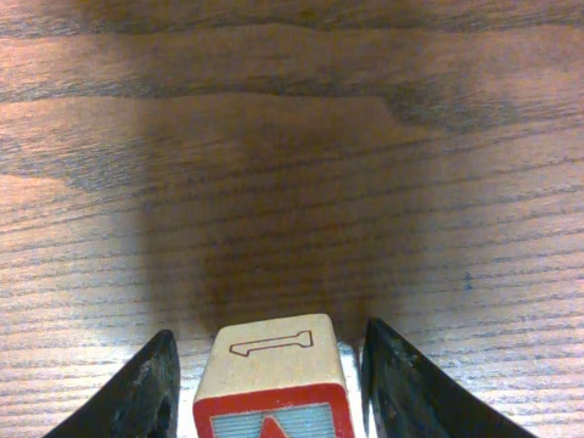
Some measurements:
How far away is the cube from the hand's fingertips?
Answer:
0.9 inches in a straight line.
